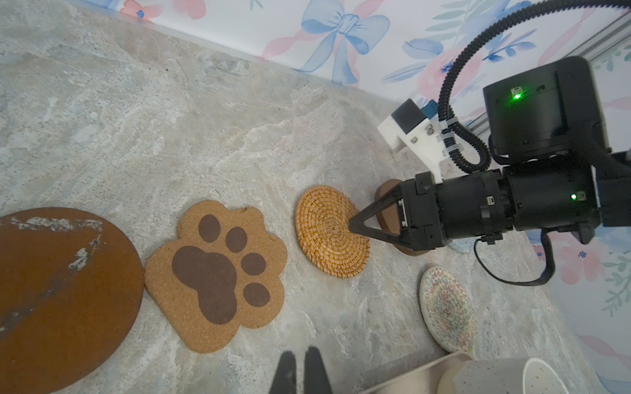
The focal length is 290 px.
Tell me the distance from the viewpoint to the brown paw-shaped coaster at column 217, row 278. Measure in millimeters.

239 millimeters

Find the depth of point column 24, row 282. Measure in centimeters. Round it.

17 centimeters

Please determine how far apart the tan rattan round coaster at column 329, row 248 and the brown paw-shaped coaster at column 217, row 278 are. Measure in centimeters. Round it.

13 centimeters

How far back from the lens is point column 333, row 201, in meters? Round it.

0.36 meters

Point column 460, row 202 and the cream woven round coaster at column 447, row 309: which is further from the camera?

the cream woven round coaster at column 447, row 309

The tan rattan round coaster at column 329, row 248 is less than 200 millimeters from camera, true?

no

